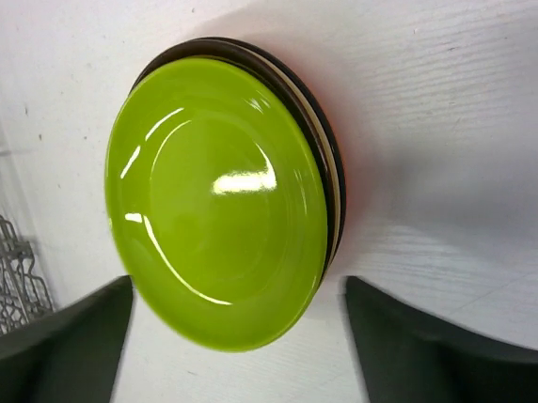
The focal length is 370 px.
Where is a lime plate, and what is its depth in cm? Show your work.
Position in the image: (214, 197)
Opposite edges: (169, 64), (263, 345)
Apparent span = √((263 - 169)² + (345 - 64)²) = 296 px
Actual span ≈ 13.7 cm
Distance = focal length × actual span / apparent span = 370 × 13.7 / 296 = 17.1 cm
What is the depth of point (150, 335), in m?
0.334
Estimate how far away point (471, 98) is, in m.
0.143
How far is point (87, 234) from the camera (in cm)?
33.9
